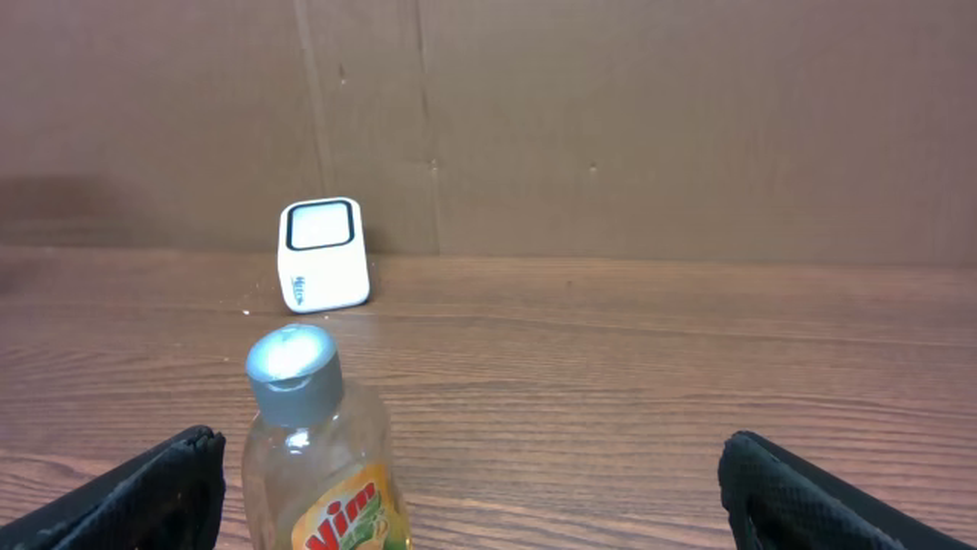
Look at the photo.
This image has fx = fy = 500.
Relative to the gripper's fingertips, what are the x, y and z of the bottle? Camera axes x forward, y right, z up; units centimeters. (8.4, -5.8, -4.9)
Along the camera's axes (x forward, y right, z up), how many centimeters is the white barcode scanner from the gripper's fingertips in x, in y, and in z? Make each value positive if it lies on that axis's positive side of the fingertips. (41.6, -16.5, 3.2)
